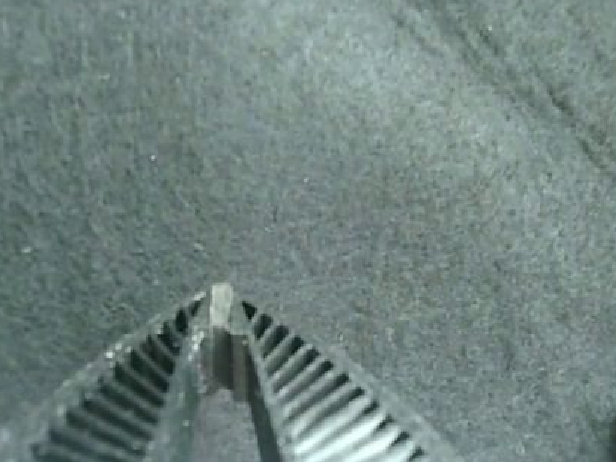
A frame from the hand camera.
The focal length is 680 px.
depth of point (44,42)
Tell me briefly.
The depth of point (44,42) is 123 mm.
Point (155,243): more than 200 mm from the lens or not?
no
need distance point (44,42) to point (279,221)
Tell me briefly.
In the real scene, point (44,42) and point (279,221) are separated by 55 mm, point to point.
